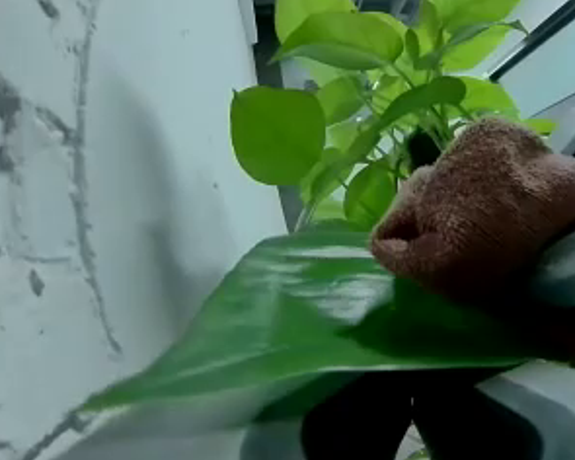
Taking depth into account, the brown cloth at pixel [480, 219] and the spot at [336, 36] are 0.282 metres apart.
The distance from the camera to the spot at [535, 41] comes out to 1.766 metres.
The spot at [248, 115] has a depth from the camera of 0.264 metres.
